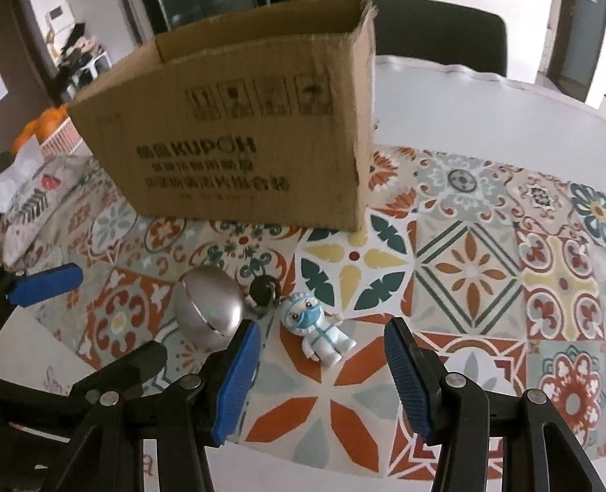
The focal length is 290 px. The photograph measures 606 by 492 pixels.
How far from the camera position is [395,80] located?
0.379 m

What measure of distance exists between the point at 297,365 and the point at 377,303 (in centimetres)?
6.7

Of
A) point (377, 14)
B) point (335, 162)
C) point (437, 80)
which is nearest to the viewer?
point (335, 162)

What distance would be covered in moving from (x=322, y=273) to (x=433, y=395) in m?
0.148

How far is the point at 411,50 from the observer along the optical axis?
528 millimetres

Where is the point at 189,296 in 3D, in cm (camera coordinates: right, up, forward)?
(-7.6, -3.4, 18.1)

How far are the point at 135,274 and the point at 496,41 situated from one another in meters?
0.791

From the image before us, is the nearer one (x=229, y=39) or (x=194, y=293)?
(x=194, y=293)

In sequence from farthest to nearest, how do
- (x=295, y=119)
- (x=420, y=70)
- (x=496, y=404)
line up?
1. (x=420, y=70)
2. (x=295, y=119)
3. (x=496, y=404)

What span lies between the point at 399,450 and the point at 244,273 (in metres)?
0.166

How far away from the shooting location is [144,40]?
1224 mm

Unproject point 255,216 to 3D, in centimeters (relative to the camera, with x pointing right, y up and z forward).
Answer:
(-3.9, 2.4, 23.4)

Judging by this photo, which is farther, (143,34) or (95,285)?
(143,34)

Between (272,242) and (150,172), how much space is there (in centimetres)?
11.8

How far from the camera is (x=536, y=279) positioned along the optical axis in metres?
0.172

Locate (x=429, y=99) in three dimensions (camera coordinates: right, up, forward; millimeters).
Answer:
(171, 204, 335)

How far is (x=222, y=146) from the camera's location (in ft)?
0.561

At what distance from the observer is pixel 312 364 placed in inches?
6.81

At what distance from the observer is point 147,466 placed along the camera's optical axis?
0.140 metres

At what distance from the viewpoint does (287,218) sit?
226mm

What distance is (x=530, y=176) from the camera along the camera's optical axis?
23.3cm

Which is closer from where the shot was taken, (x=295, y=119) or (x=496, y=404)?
(x=496, y=404)

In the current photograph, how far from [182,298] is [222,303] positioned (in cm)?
3.3
